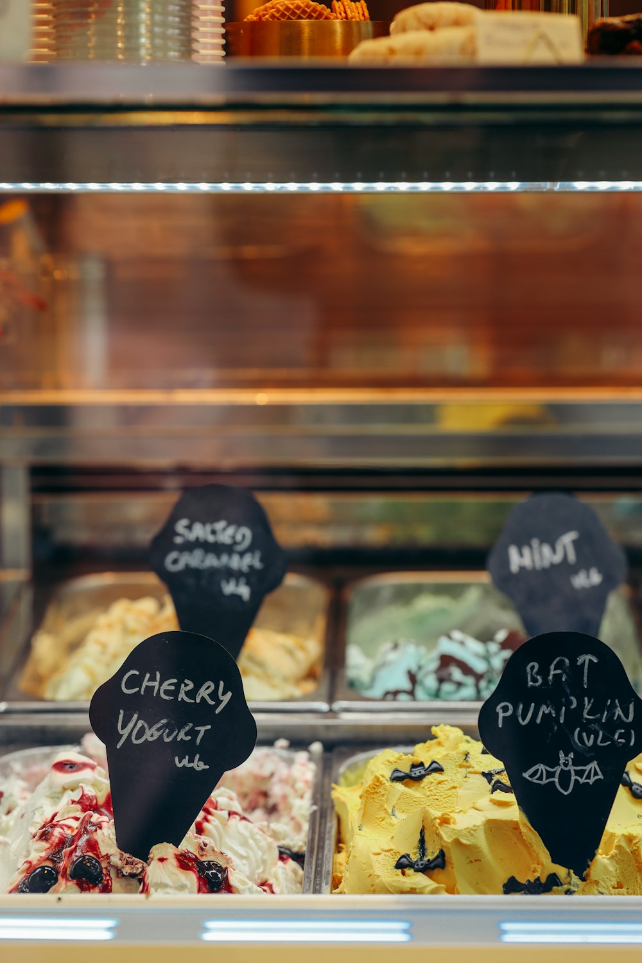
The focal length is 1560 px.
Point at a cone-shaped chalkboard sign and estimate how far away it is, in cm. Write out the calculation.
Location: (171, 734)
Opposite edges: (140, 857), (194, 633)
Span in the image = √((194 - 140)² + (857 - 633)²) = 230 px
Physical span ≈ 14.3 cm
Distance = focal length × physical span / span in the image = 1560 × 14.3 / 230 = 97.0 cm
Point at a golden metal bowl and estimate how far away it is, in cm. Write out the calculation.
Location: (300, 38)
Opposite edges: (227, 42), (389, 32)
Span in the image = √((389 - 227)² + (42 - 32)²) = 162 px
Physical span ≈ 10.6 cm
Distance = focal length × physical span / span in the image = 1560 × 10.6 / 162 = 102.1 cm
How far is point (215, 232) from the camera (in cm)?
148.5
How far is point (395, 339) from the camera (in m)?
1.50
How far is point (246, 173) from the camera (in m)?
1.00
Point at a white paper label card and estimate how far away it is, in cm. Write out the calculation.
Location: (528, 38)
Opposite edges: (477, 36), (581, 42)
Span in the image = √((581 - 477)² + (42 - 36)²) = 104 px
Physical span ≈ 6.3 cm
Distance = focal length × physical span / span in the image = 1560 × 6.3 / 104 = 94.5 cm
